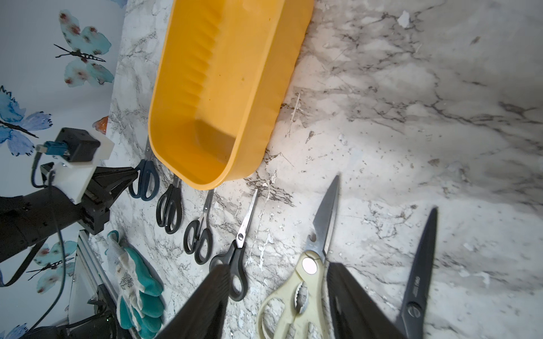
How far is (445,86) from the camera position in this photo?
14.7 centimetres

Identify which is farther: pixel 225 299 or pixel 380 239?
pixel 380 239

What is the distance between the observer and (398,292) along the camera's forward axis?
0.520 ft

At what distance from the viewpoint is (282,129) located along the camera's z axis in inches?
8.68

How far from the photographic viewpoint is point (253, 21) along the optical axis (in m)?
0.243

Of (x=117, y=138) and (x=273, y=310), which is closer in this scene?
(x=273, y=310)

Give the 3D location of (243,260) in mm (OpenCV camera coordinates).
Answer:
(-38, 112, 247)

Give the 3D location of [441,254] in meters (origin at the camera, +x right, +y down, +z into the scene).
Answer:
(0.129, 0.062, 0.145)

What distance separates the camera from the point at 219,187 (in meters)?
0.273

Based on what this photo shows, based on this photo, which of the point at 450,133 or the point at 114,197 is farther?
the point at 114,197

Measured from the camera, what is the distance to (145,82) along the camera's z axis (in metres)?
0.389

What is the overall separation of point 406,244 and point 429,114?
0.100m

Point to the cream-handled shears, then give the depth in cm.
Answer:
[306,281], 19.1 cm

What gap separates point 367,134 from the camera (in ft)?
0.572

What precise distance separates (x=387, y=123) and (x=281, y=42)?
11.4cm

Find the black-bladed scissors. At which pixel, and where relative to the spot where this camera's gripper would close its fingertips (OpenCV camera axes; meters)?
(419,263), offset (0.114, 0.019, 0.053)

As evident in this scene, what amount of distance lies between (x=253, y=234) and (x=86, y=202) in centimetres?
22.9

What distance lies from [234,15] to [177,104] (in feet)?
0.445

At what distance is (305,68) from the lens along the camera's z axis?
0.208 metres

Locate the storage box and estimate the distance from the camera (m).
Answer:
(187,76), 0.255 m
